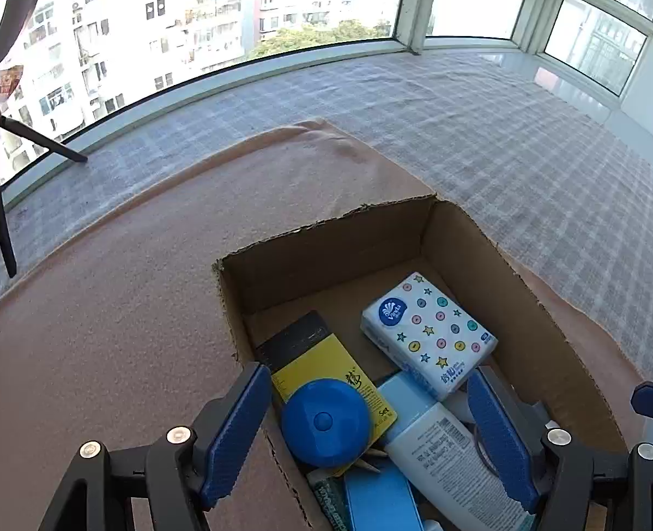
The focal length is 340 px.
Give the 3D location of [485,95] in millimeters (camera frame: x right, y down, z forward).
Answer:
(295, -334, 535)

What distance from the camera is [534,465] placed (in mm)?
57

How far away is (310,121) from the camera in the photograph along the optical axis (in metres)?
0.396

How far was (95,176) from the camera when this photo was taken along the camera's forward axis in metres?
0.348

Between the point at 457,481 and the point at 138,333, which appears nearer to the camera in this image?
the point at 457,481

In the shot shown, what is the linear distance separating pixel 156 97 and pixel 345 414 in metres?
0.522

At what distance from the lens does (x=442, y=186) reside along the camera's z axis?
1.127 ft

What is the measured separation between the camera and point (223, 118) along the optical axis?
1.386 feet

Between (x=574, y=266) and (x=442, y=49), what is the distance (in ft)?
2.398

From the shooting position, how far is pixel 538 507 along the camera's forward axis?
0.049 meters

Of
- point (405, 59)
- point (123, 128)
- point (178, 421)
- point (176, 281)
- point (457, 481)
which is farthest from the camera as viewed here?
point (405, 59)

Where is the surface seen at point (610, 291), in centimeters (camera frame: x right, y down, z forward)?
(30.3, 2.6, 26.5)

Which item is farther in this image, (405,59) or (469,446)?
(405,59)

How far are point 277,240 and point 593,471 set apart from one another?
0.189 m

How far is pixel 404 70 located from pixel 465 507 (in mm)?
680

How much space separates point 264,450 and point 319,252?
0.440 feet

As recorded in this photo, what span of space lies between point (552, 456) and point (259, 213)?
28.7 centimetres

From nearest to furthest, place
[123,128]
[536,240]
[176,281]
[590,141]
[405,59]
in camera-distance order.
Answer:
[176,281] < [536,240] < [123,128] < [590,141] < [405,59]

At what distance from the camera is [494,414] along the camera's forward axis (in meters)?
0.083

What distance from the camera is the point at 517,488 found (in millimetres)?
59

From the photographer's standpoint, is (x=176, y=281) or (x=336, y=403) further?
(x=176, y=281)

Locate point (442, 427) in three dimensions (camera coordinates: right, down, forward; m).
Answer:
(0.062, 0.090, 0.162)

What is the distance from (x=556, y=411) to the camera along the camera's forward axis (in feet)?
0.552
